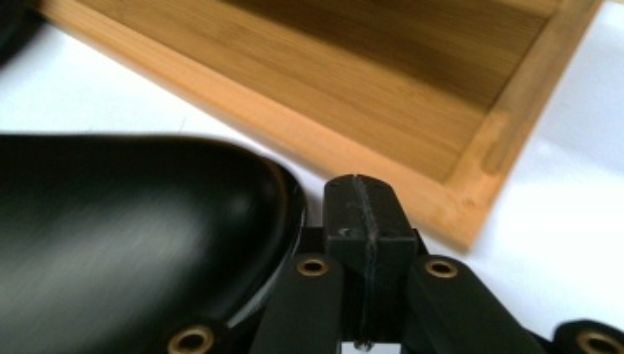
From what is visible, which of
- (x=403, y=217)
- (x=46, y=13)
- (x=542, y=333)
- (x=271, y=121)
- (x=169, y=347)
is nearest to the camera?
(x=169, y=347)

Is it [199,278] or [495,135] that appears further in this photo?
[495,135]

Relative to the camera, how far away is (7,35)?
22.3 cm

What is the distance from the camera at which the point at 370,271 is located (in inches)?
3.06

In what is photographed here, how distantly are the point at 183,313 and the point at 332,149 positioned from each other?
0.10 m

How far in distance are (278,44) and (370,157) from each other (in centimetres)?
10.0

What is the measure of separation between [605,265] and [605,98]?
0.299ft

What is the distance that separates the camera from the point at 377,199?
0.305 ft

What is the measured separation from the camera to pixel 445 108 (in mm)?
184

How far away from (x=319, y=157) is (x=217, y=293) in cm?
8.4

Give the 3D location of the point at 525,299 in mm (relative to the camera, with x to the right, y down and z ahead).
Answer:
(78, 45, 136)

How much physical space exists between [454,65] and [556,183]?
0.260ft

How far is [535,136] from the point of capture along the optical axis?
0.571 feet

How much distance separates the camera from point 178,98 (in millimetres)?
209

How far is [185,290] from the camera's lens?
0.10m

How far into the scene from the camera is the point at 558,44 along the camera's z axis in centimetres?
20.1

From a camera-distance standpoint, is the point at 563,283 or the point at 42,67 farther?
the point at 42,67

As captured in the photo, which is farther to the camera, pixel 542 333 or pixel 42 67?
pixel 42 67

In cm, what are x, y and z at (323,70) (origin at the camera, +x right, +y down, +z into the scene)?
(0.6, -5.8, 20.7)

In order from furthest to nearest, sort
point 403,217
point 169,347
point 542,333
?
point 542,333, point 403,217, point 169,347

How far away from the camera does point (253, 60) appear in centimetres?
21.7

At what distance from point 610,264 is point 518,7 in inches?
6.16

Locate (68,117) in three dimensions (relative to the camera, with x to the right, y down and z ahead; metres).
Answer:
(-0.133, -0.033, 0.208)
